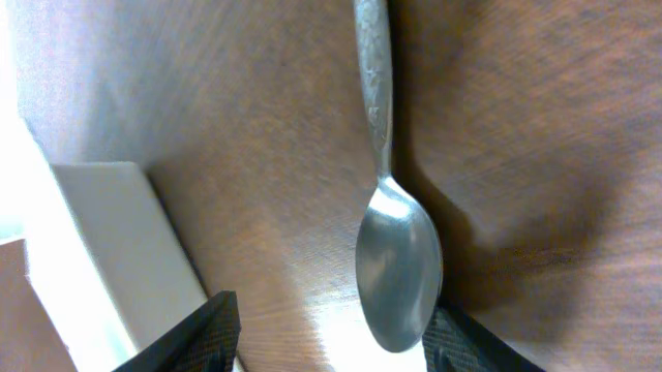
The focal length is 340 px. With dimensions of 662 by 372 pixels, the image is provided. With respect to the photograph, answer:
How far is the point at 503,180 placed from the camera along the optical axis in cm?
7.4

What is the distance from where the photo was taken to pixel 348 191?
105mm

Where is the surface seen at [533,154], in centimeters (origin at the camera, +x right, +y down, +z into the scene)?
(4.2, -0.6, 6.9)

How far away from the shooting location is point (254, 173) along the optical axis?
134 millimetres

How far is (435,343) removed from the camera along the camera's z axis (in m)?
0.084

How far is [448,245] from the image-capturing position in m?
0.088

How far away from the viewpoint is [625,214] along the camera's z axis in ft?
0.204

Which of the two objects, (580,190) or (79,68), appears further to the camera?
(79,68)

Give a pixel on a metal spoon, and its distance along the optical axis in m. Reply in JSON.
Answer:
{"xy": [394, 257], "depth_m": 0.085}

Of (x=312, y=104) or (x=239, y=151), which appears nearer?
(x=312, y=104)

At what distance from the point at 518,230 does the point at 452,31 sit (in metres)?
0.047

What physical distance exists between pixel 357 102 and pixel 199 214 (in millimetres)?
120

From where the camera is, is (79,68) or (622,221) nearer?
(622,221)

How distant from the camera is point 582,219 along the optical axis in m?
0.067

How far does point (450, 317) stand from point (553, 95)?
0.168ft

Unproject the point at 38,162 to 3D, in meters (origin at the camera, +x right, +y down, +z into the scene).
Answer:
(-0.135, -0.010, 0.155)

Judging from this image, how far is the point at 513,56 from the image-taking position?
2.61 inches

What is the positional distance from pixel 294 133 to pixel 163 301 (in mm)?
123
